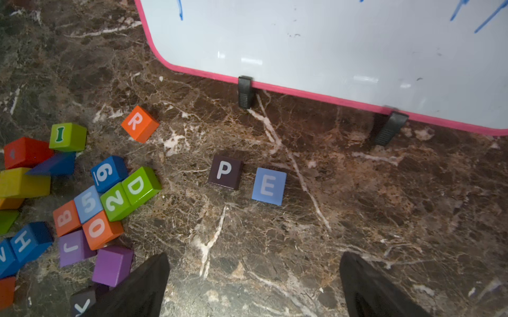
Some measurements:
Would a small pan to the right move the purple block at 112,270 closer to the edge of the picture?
yes
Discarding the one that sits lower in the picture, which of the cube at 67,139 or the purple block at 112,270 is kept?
the cube
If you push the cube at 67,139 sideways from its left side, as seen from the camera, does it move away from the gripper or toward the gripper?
toward the gripper
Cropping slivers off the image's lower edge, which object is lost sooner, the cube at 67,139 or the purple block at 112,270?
the purple block
